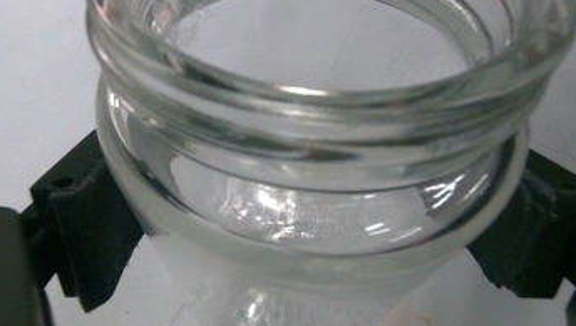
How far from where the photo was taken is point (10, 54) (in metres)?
0.251

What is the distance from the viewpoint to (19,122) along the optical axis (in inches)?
8.64

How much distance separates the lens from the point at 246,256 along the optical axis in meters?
0.067

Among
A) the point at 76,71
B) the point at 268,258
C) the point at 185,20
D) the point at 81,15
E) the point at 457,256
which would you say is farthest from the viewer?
the point at 81,15

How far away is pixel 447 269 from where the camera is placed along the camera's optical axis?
194mm

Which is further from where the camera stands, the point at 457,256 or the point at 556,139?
the point at 556,139

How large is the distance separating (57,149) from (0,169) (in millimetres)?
32

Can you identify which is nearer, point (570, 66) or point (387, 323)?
point (387, 323)

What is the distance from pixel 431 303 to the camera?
0.183 meters

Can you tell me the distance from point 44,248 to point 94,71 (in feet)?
0.710

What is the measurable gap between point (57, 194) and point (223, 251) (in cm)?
3.4

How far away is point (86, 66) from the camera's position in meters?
0.252

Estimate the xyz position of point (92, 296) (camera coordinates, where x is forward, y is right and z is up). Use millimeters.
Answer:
(77, -43, -30)

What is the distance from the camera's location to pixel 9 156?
0.205m

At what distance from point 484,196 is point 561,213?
0.045 feet

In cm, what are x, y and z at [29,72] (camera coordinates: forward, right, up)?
(24.4, -18.0, 6.3)

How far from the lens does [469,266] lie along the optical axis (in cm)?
19.6

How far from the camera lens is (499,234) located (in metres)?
0.085

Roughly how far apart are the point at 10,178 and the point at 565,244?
24.7 cm

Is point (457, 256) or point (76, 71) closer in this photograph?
point (457, 256)

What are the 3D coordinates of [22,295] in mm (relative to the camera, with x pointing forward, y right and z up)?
(52, -40, -20)

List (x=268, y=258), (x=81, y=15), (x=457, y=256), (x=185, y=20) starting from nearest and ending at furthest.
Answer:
(x=268, y=258) → (x=185, y=20) → (x=457, y=256) → (x=81, y=15)
